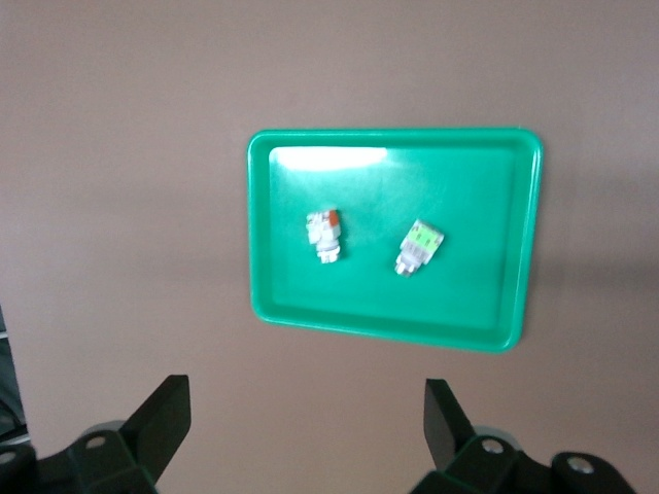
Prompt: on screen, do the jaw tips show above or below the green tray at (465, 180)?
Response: below

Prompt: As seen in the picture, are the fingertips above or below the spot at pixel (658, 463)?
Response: above

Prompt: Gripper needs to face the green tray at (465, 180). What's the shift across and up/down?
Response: 16.2 cm right and 11.7 cm up

